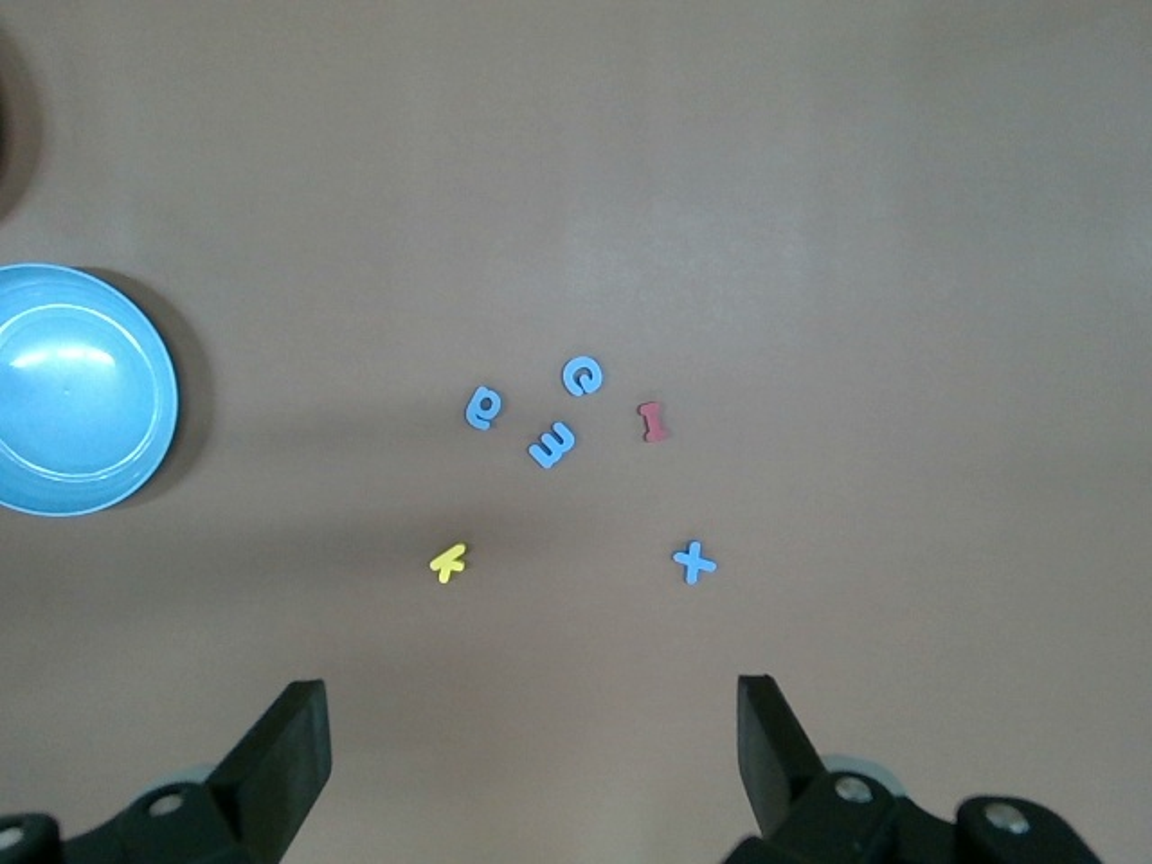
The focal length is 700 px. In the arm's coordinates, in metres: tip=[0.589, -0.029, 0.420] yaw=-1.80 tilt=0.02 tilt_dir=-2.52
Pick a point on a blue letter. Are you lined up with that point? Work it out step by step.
Blue letter: at (549, 450)
Going straight down, the gripper lands at: (555, 443)
Offset right in the picture ≈ -0.005 m
Offset up in the picture ≈ -0.006 m
Picture right, in the arm's axes = (cos(yaw), sin(yaw)) = (cos(-1.80), sin(-1.80)) = (-0.227, -0.974)
Picture up, in the arm's axes = (-sin(yaw), cos(yaw)) = (0.974, -0.227)
Move = offset right * picture right + offset up * picture up = -0.005 * (-0.227, -0.974) + (-0.006) * (0.974, -0.227) = (-0.005, 0.006) m
Goal = tip + move = (0.589, -0.029) + (-0.005, 0.006) = (0.584, -0.023) m
Length of the move = sqrt((-0.005)^2 + 0.006^2) = 0.008 m
Lined up (within 0.02 m)? 0.008 < 0.02, so yes
